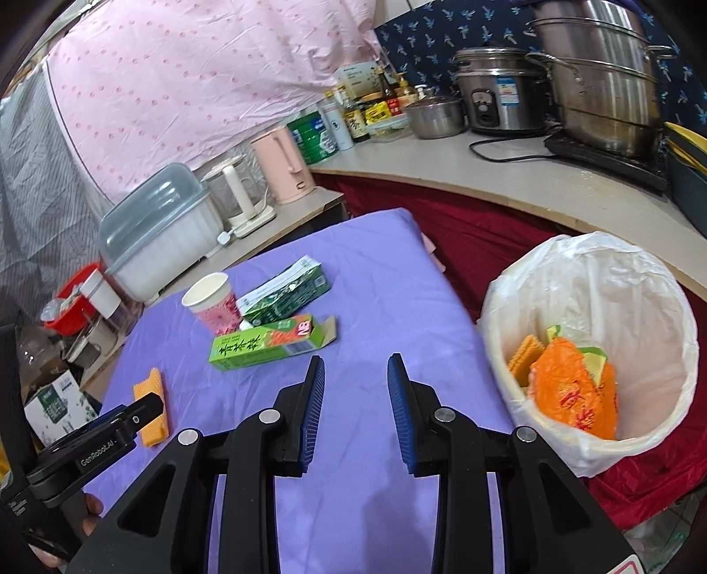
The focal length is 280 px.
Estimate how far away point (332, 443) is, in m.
0.216
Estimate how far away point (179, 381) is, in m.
0.331
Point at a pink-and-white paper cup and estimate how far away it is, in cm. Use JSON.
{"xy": [210, 297], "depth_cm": 31.4}
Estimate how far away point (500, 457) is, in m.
0.062
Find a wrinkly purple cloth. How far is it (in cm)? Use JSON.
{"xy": [357, 513], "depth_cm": 16.4}
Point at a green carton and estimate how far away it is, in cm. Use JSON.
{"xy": [293, 335], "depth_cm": 29.1}
